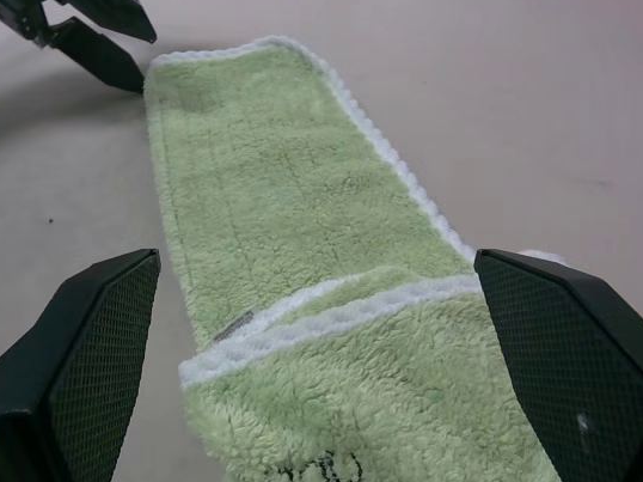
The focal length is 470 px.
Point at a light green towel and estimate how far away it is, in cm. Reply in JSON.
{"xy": [347, 377], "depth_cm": 13.6}
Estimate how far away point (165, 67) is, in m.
0.306
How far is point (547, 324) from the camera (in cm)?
7.7
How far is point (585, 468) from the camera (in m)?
0.068
